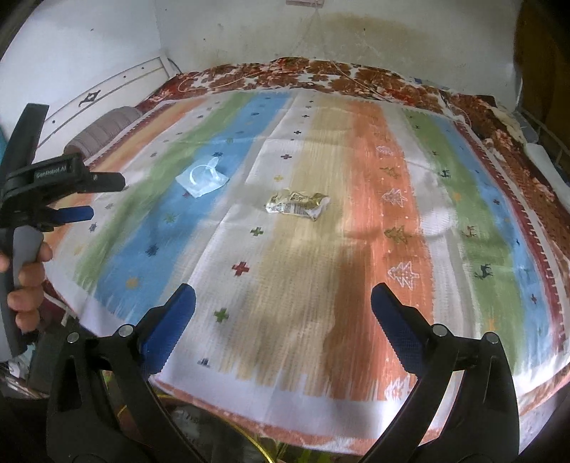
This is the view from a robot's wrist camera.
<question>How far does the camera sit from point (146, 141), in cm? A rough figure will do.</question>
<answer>53 centimetres</answer>
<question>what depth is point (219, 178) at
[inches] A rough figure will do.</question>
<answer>14 inches</answer>
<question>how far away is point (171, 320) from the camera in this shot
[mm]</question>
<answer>79 millimetres</answer>
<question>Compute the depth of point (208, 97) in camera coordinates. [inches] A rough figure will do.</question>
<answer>30 inches</answer>
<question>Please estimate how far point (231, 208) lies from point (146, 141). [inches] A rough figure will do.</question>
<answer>18 inches</answer>
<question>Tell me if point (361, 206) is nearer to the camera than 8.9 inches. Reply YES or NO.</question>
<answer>NO</answer>
